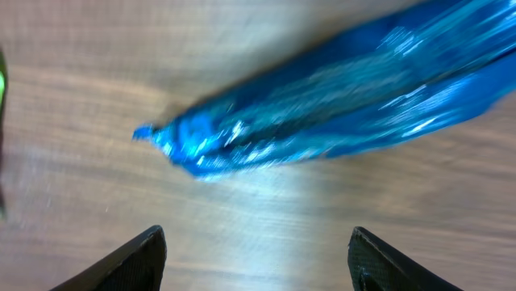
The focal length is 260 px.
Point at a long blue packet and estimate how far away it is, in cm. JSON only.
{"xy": [411, 73], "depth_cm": 13.5}
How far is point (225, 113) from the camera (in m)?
0.161
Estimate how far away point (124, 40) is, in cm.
15.3
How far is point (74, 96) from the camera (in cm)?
17.7
